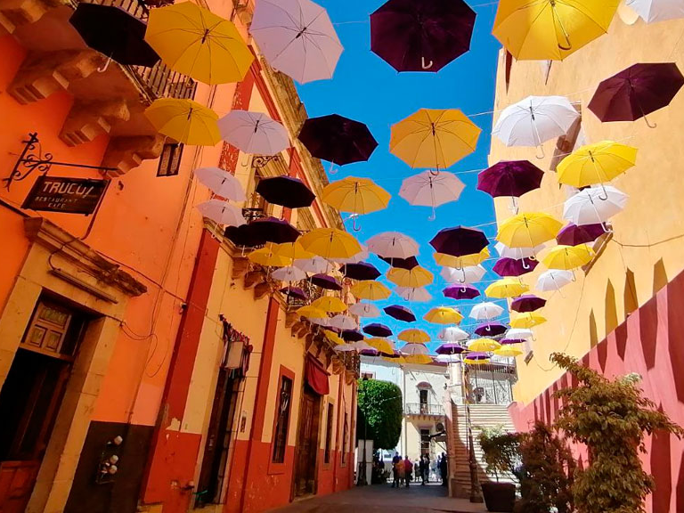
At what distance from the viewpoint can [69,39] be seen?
453cm

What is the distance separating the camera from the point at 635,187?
623 centimetres

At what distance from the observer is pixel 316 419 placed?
47.8ft

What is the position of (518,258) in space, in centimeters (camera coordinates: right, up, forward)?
(402, -5, 908)

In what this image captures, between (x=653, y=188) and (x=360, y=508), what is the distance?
32.8 ft

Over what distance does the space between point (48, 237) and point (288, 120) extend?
809 centimetres

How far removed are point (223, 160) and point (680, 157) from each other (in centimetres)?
773

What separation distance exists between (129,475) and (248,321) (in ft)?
13.7

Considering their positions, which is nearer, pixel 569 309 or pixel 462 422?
pixel 569 309

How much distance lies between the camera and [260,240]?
789cm

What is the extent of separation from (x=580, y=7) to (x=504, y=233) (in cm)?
405

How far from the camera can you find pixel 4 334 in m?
4.40

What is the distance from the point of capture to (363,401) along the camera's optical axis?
2951 centimetres

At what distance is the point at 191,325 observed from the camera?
24.4 ft

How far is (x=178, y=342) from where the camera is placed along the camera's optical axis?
23.3 ft

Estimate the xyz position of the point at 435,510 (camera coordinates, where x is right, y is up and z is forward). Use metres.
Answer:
(2.50, -6.78, 10.85)

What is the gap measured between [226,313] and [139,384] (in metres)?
2.67

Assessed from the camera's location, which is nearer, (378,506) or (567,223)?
(567,223)

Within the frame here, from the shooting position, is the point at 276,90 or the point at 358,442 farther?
the point at 358,442

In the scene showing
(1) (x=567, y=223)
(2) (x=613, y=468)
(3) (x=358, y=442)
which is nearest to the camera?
(2) (x=613, y=468)

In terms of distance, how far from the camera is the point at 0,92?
14.6ft

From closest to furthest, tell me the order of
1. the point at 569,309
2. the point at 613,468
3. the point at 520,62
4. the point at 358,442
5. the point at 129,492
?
1. the point at 613,468
2. the point at 129,492
3. the point at 569,309
4. the point at 520,62
5. the point at 358,442

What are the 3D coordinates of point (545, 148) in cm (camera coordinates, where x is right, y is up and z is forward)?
(572, 303, 1116)
